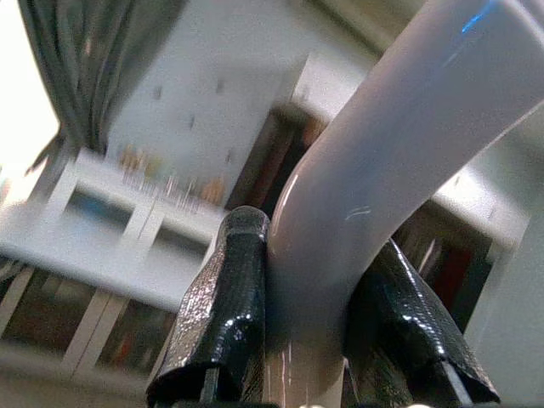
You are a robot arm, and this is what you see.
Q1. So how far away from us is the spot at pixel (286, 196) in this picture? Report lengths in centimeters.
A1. 6.7

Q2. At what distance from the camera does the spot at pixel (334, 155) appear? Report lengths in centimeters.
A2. 6.0

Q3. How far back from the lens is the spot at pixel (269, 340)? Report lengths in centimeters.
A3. 7.2

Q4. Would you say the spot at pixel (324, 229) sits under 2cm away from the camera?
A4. no

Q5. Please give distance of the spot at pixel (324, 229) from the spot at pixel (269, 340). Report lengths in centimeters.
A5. 2.8

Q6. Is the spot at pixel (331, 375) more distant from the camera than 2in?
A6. yes

